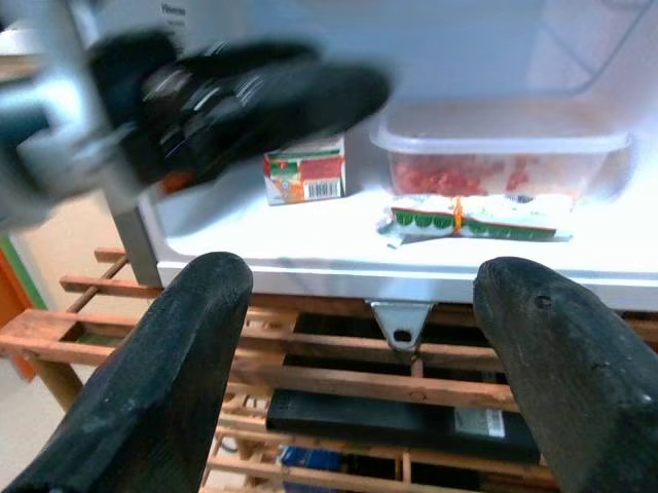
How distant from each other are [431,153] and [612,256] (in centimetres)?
13.8

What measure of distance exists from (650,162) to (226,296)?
0.317 m

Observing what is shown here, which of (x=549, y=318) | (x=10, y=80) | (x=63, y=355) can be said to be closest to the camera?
(x=549, y=318)

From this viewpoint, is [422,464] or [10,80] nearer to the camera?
[10,80]

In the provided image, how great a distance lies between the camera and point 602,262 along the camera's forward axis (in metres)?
0.259

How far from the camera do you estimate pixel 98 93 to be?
150 mm

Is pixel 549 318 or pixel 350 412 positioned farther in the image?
pixel 350 412

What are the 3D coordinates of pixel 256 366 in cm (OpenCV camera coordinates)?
(-4.7, 8.1, 26.9)

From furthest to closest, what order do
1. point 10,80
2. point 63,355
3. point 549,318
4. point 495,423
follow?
point 495,423
point 63,355
point 10,80
point 549,318

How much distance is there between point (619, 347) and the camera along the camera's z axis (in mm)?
62

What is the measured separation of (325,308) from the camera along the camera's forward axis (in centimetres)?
31.4

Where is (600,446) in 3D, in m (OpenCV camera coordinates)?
(0.040, 0.030, 0.061)

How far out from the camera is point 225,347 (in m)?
0.082

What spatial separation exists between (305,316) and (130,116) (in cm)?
20.8

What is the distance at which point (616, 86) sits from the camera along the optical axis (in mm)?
325

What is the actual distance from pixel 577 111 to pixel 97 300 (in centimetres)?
42.8

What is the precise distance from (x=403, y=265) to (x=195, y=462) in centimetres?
22.3

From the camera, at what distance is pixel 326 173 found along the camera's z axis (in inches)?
13.60

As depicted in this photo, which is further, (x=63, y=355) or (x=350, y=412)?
(x=350, y=412)

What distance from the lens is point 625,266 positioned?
0.255 metres

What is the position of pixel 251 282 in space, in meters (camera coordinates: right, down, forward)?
(-0.019, 0.010, 0.104)

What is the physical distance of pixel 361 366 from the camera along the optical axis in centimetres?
28.6

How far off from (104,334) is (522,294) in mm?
310
